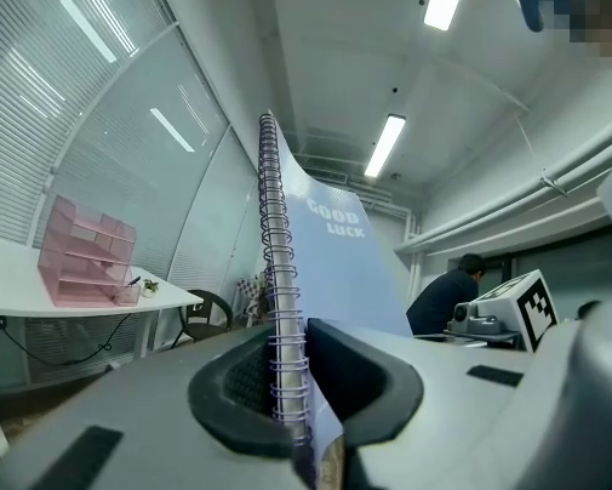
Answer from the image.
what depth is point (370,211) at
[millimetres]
Close to 3585 millimetres.
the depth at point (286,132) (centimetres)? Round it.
I'd estimate 278 centimetres.
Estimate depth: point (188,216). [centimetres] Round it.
Roughly 142 centimetres from the viewpoint.
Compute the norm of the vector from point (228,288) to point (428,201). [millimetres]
I'd say 3828 millimetres.
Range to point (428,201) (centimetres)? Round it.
About 315 centimetres.
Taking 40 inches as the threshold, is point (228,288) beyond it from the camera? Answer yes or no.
Yes.
